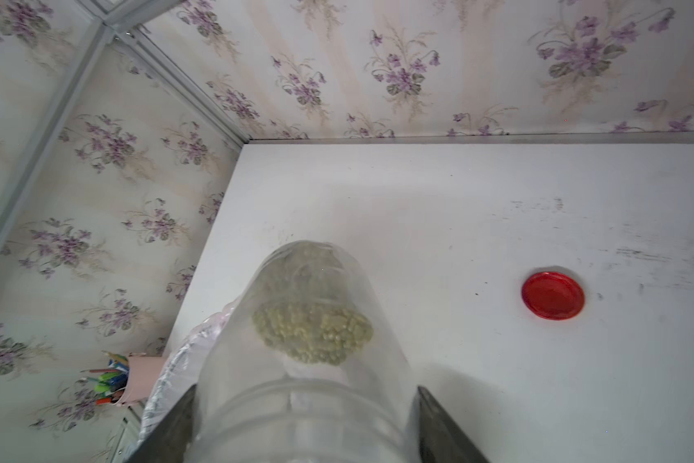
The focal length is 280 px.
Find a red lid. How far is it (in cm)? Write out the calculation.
Location: (554, 296)
Endpoints: (547, 318), (558, 272)
Span in pixels = √((558 − 547)² + (318 − 272)²) = 47 px
Actual span ≈ 6.2 cm
Depth = focal length × actual span ÷ span in pixels = 280 × 6.2 ÷ 47 = 36.9 cm
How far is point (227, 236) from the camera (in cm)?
75.2
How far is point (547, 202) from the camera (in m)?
0.419
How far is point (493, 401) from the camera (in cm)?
37.8
